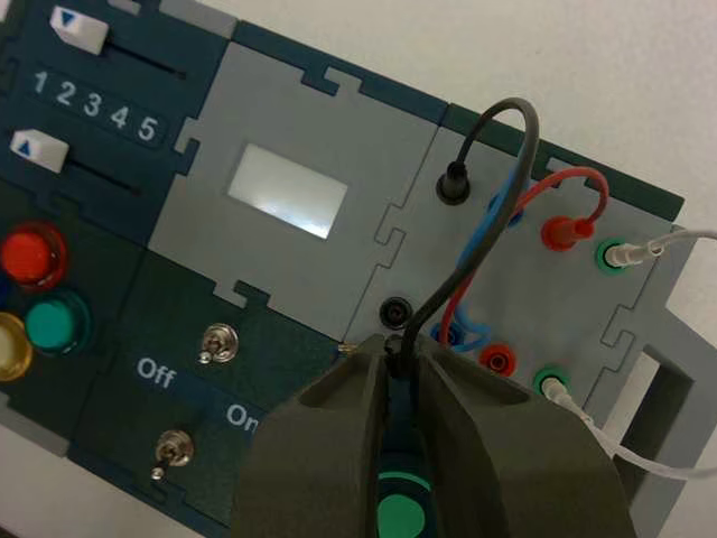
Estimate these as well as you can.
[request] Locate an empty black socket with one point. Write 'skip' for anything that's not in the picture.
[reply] (393, 311)
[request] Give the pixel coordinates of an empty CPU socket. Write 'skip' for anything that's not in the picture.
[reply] skip
